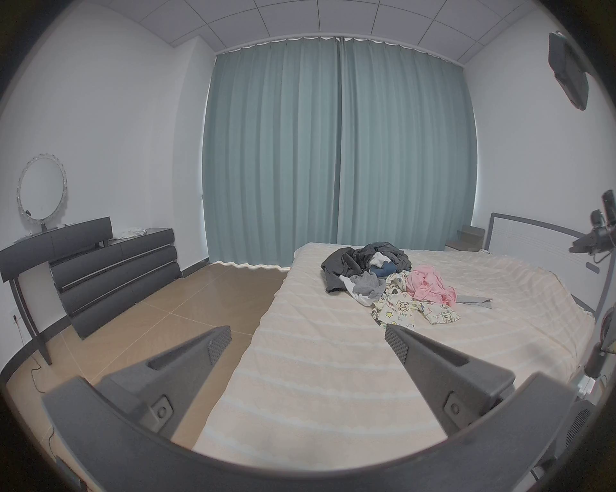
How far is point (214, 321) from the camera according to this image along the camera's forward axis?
99.6 centimetres

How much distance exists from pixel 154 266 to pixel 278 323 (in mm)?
1518

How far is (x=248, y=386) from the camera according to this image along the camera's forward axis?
0.271 meters

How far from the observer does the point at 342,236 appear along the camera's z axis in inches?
66.04

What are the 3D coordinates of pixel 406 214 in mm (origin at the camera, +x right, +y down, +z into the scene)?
(1030, -327, 1561)

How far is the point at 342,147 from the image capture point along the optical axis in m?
1.445

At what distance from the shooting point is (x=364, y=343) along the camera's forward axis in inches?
15.84

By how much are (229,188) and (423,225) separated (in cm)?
218.4

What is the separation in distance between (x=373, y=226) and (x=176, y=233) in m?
2.045

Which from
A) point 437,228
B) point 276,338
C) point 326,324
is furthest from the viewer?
point 437,228

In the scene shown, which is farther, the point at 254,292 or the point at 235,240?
the point at 235,240

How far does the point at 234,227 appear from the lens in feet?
6.051

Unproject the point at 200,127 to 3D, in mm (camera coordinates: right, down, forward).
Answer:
(-1257, -1384, 1477)

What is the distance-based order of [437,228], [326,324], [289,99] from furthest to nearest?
[437,228]
[289,99]
[326,324]

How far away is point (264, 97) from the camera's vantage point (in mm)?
1412

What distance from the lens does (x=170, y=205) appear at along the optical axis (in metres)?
1.357

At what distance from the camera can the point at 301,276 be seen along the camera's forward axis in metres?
0.823

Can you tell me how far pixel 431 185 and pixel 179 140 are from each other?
8.769 feet

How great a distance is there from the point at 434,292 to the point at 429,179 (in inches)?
58.52

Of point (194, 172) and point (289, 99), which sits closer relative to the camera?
point (289, 99)

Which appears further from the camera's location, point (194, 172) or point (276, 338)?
point (194, 172)

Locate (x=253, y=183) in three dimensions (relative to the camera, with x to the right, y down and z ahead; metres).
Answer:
(-0.584, -0.673, 1.687)

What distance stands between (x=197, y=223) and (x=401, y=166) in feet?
7.642
